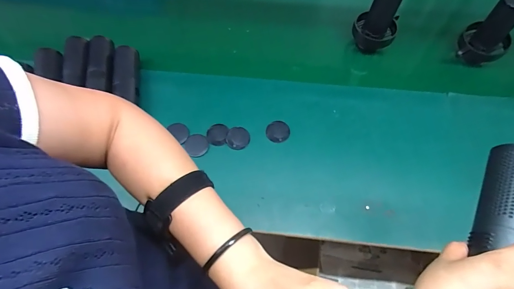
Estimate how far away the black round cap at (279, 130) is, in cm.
65.0
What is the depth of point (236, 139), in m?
0.64
